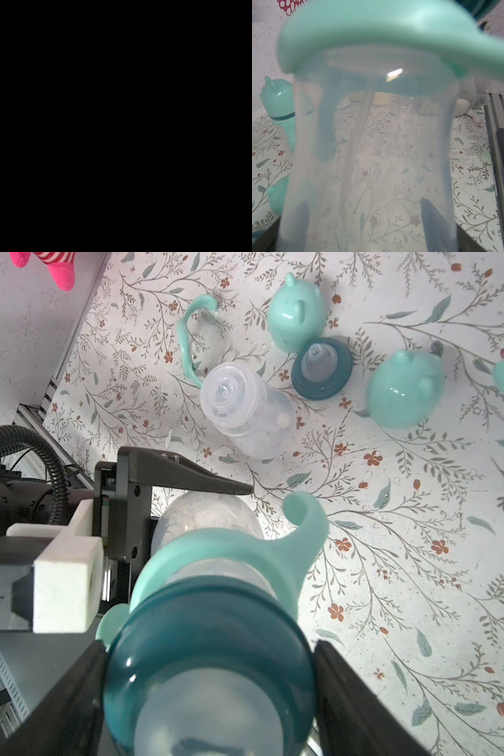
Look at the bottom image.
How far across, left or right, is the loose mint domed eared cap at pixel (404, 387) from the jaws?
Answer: 17.8 centimeters to the right
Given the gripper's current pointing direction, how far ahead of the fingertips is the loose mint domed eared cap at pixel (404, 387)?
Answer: 21.7 centimeters
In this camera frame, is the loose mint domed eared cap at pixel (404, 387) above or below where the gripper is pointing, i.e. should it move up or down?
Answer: up
